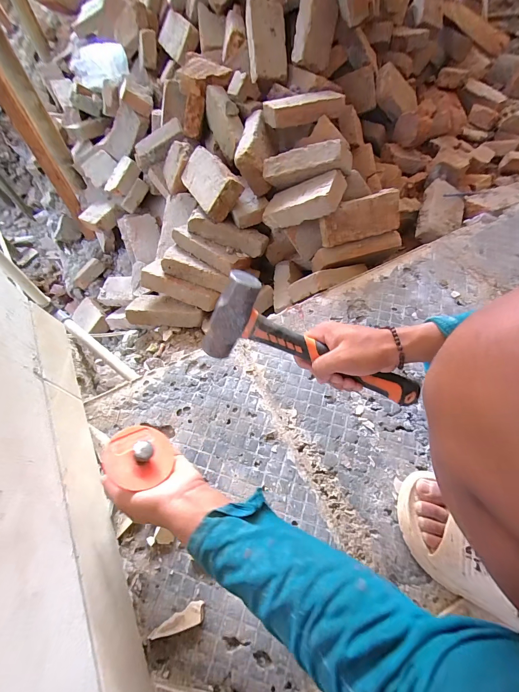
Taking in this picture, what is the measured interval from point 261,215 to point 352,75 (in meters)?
0.479

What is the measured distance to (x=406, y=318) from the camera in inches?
23.44

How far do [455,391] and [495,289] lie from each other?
2.030ft

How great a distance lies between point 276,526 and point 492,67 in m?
1.760

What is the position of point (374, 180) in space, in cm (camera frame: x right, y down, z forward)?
(30.0, -43.3, 80.2)

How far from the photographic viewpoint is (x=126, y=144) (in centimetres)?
99.2

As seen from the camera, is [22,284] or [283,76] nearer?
[22,284]

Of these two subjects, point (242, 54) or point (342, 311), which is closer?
point (342, 311)

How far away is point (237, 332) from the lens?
1.142 ft

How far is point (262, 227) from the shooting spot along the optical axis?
0.760m

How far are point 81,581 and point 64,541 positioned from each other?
4.7 cm

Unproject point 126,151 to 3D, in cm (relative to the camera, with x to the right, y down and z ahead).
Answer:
(-43.8, -64.2, 101.0)

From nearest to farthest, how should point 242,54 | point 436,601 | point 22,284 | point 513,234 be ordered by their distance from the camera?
1. point 436,601
2. point 22,284
3. point 513,234
4. point 242,54

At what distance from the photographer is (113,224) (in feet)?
3.354

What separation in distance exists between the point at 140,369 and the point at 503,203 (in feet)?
3.220

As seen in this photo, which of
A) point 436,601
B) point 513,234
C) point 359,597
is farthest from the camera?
point 513,234

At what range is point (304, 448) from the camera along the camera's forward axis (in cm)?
49.1

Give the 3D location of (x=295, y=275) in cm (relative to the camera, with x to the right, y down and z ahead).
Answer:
(8.8, -17.1, 74.5)

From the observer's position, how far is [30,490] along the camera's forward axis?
1.048 feet

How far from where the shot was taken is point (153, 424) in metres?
0.522

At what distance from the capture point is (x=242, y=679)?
37.2 centimetres

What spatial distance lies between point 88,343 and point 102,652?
510 mm

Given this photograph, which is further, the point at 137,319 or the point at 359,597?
the point at 137,319
